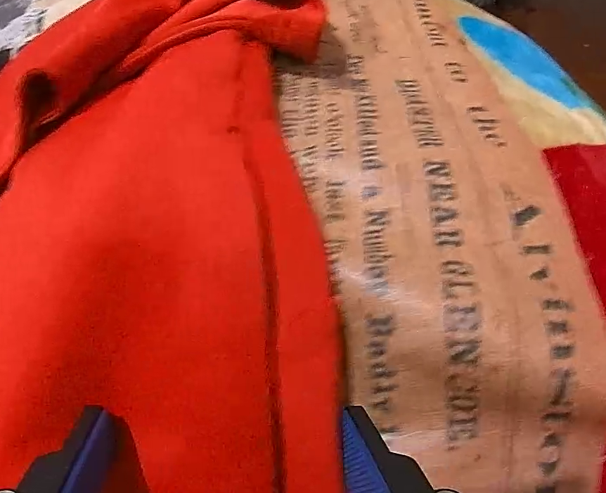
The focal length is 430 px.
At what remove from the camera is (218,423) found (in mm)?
97

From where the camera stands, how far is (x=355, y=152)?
0.515 feet

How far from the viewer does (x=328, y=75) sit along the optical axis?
0.650ft

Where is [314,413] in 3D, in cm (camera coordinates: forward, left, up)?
(10.2, -0.4, -4.1)

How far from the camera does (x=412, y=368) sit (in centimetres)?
11.2

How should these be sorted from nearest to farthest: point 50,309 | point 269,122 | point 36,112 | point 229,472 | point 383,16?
point 229,472, point 50,309, point 269,122, point 36,112, point 383,16

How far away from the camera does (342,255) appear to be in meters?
0.13

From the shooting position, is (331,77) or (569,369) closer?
(569,369)

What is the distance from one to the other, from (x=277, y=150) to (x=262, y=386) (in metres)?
0.08

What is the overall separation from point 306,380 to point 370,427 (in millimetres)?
21

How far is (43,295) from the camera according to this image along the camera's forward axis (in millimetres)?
119

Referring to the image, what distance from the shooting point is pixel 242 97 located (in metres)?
0.16

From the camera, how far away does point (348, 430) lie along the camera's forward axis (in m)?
0.10

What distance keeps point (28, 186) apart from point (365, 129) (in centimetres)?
15.2

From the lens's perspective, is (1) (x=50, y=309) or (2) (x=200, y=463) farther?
(1) (x=50, y=309)

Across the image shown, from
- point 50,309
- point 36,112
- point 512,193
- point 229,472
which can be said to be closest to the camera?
point 229,472

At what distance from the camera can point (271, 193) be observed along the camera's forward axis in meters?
0.14

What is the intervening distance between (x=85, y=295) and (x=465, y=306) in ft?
0.36

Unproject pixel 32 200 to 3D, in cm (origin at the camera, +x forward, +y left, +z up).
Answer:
(16.2, 11.6, 2.4)

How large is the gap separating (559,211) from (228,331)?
0.12 meters

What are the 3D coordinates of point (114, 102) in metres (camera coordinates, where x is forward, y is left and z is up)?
(0.187, 0.087, 0.072)

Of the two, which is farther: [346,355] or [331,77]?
[331,77]

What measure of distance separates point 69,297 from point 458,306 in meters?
0.11
